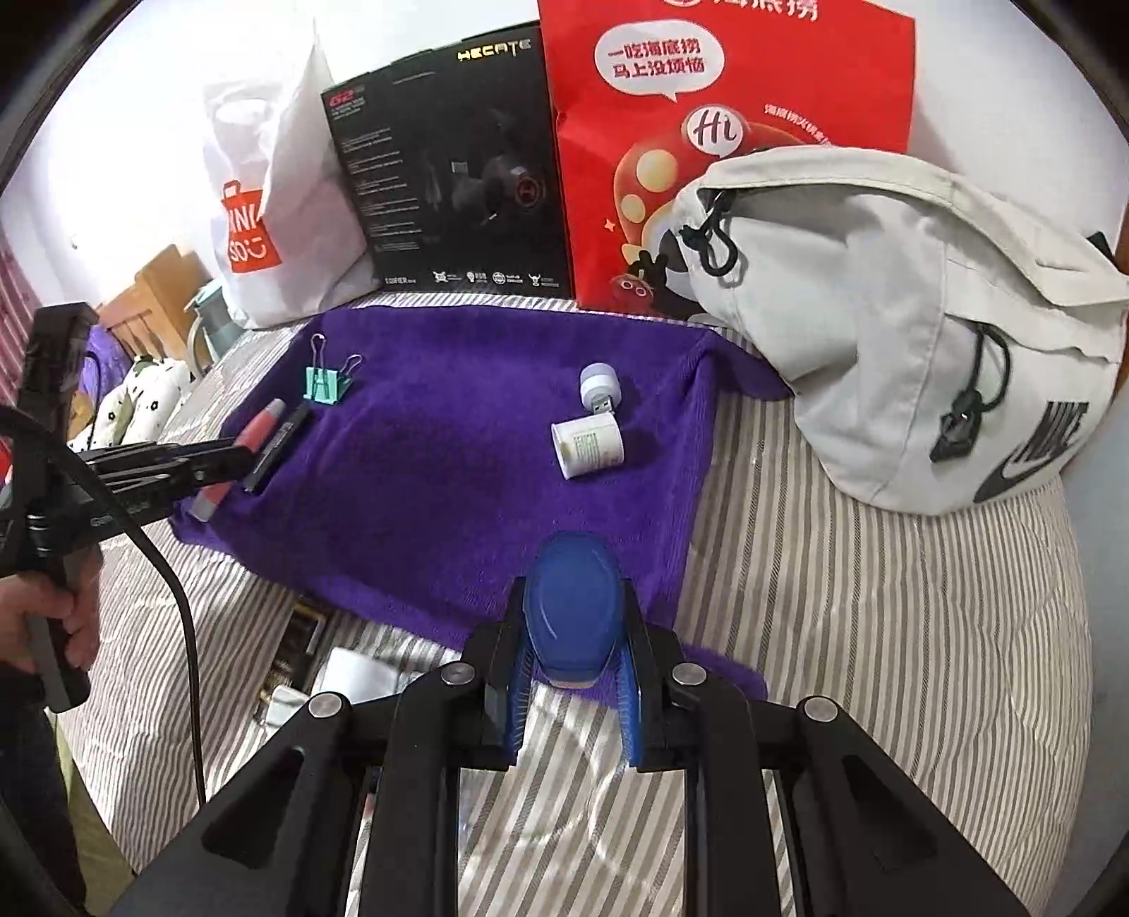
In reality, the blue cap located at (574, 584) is 0.9 in wide.
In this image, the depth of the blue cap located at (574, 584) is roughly 3.7 in.
